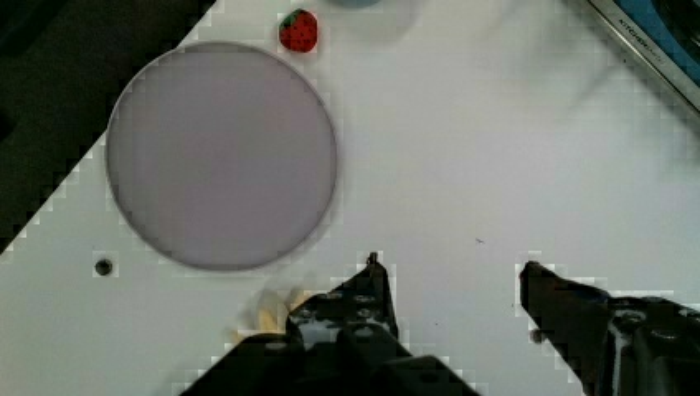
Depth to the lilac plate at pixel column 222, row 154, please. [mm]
Its depth is about 519mm.
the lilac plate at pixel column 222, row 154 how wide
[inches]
Something like 9.1in.
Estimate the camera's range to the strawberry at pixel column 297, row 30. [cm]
It's roughly 52.9cm from the lens.
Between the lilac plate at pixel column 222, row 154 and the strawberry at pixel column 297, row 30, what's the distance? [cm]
The distance is about 15.0cm.
